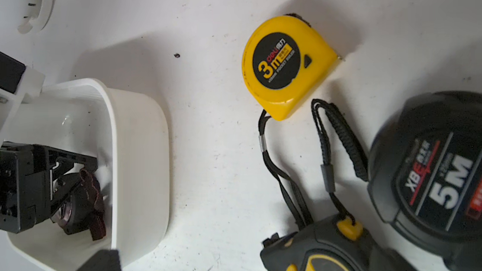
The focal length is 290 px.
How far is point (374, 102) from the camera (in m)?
0.181
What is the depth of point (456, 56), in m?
0.158
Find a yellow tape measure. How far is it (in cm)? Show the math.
Position in the image: (289, 58)
Edge pixels: (251, 94), (314, 29)
Span in pixels = √((314 − 251)² + (94 − 29)²) = 91 px
True span ≈ 5.7 cm
Depth = focal length × true span / span in pixels = 290 × 5.7 / 91 = 18.2 cm
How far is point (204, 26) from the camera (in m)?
0.266
